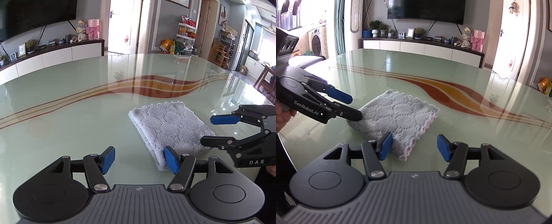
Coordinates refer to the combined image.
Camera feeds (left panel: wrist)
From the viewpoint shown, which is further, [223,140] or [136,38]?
[136,38]

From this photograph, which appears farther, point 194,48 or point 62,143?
point 194,48

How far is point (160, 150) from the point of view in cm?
15.4

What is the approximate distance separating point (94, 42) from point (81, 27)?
338mm

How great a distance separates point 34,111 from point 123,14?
2.567 m

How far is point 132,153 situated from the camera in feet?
0.566

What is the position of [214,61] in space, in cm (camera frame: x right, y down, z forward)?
(207.1, -158.9, 284.9)

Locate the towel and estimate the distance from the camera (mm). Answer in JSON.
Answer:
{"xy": [170, 128], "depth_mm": 187}

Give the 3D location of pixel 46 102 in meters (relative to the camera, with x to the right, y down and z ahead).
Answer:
(-0.212, -0.037, 0.237)

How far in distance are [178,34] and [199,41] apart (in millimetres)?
1087

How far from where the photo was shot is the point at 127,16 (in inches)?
72.52

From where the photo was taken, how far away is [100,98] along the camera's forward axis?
0.266 meters

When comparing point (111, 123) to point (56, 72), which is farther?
point (56, 72)

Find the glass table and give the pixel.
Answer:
[69,120]

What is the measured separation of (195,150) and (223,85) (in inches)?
16.54

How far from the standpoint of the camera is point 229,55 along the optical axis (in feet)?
8.591

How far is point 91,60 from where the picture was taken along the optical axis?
473 mm

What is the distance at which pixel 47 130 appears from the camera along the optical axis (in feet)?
0.597

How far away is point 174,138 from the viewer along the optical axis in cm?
17.3
